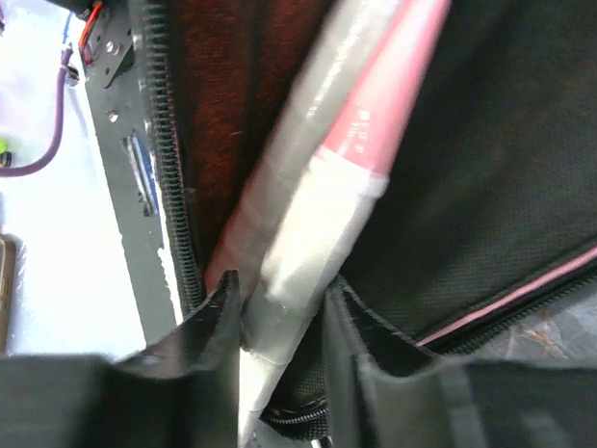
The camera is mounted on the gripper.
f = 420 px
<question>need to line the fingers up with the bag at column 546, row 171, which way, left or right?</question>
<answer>right</answer>
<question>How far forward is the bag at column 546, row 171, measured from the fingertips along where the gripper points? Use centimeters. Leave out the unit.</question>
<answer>1.7</answer>
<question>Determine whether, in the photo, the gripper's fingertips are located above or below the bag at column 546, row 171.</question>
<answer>below</answer>
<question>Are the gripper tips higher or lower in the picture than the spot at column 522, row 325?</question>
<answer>higher</answer>
